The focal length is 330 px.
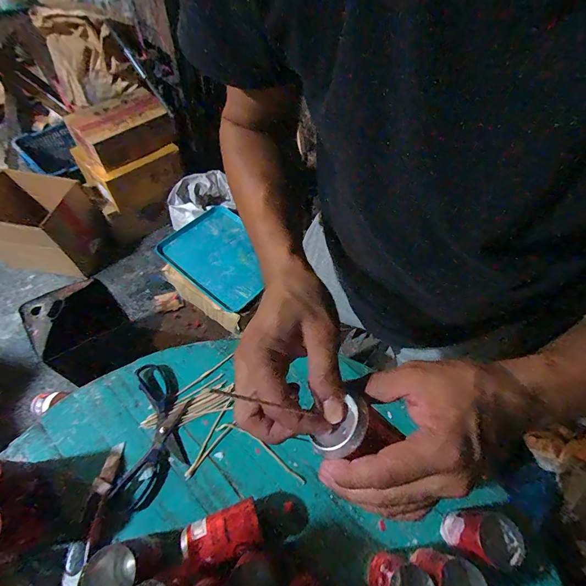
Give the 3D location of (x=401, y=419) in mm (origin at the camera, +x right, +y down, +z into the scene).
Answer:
(105, 122, 313)

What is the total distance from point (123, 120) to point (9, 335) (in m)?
1.03

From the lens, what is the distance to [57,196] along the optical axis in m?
1.32

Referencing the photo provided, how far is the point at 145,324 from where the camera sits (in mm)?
1408

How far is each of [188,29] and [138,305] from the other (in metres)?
1.14

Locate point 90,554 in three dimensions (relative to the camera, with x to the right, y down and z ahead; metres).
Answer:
(-0.255, 0.330, 0.410)

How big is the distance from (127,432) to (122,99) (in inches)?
55.98

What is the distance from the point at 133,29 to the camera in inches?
49.52

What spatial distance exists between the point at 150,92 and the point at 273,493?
153.9cm

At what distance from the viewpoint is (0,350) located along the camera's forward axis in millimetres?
1382

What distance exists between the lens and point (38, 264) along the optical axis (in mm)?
1520

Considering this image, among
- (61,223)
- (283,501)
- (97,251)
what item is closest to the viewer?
(283,501)

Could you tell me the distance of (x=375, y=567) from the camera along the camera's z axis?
1.314 ft

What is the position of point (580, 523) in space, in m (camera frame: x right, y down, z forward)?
(0.706, 0.564, 0.798)

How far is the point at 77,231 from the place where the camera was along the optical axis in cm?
140.6

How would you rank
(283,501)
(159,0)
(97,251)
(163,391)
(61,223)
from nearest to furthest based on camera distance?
(283,501) < (163,391) < (159,0) < (61,223) < (97,251)

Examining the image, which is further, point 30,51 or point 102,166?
point 30,51

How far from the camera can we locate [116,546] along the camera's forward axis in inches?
16.45

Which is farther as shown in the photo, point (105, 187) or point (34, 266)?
point (34, 266)

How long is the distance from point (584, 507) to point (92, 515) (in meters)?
1.07

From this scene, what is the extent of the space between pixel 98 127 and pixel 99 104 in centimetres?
16.9

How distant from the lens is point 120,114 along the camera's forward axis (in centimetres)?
132.7
